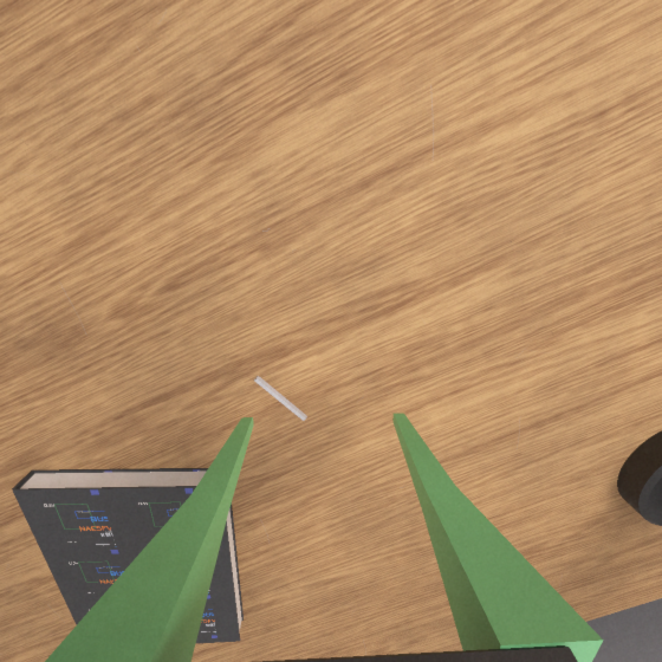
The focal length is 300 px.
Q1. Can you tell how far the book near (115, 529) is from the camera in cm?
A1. Around 20.3 centimeters

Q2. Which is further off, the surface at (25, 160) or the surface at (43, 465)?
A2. The surface at (43, 465)

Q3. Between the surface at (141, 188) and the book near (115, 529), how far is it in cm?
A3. Around 21.4 centimeters

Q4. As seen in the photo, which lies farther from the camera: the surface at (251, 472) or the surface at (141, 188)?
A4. The surface at (251, 472)

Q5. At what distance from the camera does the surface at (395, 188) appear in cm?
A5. Around 14.8 centimeters

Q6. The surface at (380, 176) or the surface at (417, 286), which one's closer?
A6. The surface at (380, 176)

